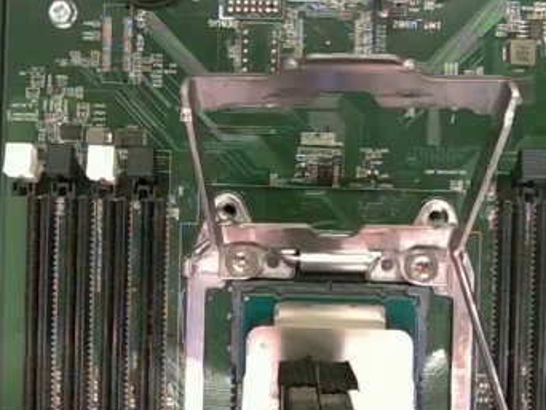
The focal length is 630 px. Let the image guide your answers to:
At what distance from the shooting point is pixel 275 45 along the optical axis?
0.168 meters

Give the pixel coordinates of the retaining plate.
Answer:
(353,94)

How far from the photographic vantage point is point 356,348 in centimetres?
16.6

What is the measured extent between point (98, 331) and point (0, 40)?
8.4 centimetres

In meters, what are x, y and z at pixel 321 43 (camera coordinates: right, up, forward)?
(0.013, 0.044, 0.168)

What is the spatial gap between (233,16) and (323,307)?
81 millimetres

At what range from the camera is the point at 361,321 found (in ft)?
0.545

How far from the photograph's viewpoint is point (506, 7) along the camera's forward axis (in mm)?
165

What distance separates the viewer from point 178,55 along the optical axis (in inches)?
6.68

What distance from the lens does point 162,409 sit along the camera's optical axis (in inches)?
6.96

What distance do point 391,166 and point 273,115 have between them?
1.36 inches

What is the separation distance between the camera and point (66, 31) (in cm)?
17.0

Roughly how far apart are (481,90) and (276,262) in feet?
0.247

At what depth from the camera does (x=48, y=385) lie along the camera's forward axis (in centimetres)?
17.7

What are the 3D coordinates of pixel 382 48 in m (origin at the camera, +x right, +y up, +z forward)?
(0.030, 0.042, 0.167)
